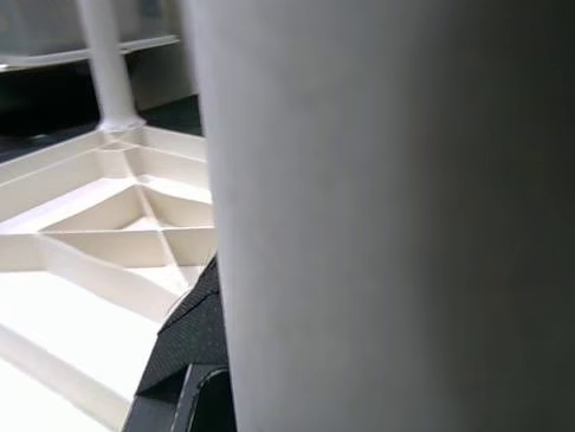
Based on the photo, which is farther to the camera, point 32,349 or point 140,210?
point 140,210

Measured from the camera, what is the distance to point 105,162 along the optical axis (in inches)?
19.13

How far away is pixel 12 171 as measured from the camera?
0.440 meters

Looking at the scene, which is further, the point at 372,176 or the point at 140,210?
the point at 140,210

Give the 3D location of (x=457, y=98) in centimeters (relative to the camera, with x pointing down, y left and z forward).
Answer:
(-1.0, -1.5, 3.9)

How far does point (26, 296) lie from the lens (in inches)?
11.99

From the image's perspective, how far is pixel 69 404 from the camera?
227 mm

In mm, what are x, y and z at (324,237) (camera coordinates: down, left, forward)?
(2, -4, 49)

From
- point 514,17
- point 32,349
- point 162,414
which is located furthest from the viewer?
point 32,349

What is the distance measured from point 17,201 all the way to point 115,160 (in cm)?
9.8

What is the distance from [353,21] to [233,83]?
1.4 cm

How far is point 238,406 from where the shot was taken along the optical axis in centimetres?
6.5

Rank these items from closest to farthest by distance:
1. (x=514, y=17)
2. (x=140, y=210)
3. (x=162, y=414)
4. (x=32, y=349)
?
(x=514, y=17) < (x=162, y=414) < (x=32, y=349) < (x=140, y=210)

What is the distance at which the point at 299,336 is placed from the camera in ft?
0.182

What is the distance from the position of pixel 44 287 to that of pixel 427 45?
32.7 cm

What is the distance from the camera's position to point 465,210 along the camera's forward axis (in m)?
0.043

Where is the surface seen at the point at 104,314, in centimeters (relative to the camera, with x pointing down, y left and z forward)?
(5.7, 10.6, 28.6)

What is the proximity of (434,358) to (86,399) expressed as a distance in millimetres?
215

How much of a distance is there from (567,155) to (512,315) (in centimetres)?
1.7

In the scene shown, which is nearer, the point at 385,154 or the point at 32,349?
the point at 385,154

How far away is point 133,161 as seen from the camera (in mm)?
489

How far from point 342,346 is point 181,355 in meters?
0.026

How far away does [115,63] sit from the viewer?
1.700 feet
